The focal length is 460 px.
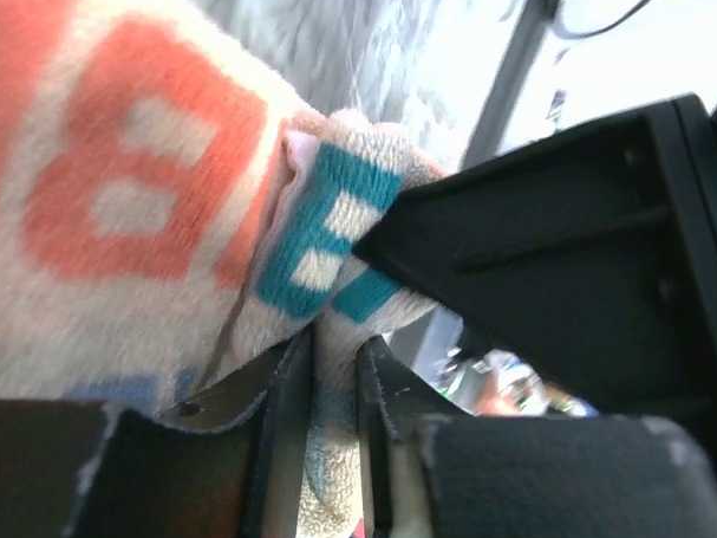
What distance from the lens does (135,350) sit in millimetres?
102

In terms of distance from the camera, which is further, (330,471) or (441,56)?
(441,56)

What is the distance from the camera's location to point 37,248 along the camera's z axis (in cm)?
7.4

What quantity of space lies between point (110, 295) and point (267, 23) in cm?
6.8

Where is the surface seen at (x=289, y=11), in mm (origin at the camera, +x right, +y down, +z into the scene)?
(-16, -60, 107)

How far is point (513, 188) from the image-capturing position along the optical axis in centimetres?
11.6

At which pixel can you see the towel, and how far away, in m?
(129, 211), 0.086 m

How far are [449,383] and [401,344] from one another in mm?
582

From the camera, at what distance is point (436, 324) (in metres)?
0.513

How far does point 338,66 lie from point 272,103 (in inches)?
1.69

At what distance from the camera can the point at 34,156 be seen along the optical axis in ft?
0.223

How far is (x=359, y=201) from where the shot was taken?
0.106 metres

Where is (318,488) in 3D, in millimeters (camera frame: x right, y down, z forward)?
(-11, 60, 125)

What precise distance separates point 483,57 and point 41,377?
284mm

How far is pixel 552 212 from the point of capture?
0.366 ft

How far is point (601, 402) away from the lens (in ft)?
0.327

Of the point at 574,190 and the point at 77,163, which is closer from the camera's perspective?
the point at 77,163

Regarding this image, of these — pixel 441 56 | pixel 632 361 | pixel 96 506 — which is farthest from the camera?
pixel 441 56
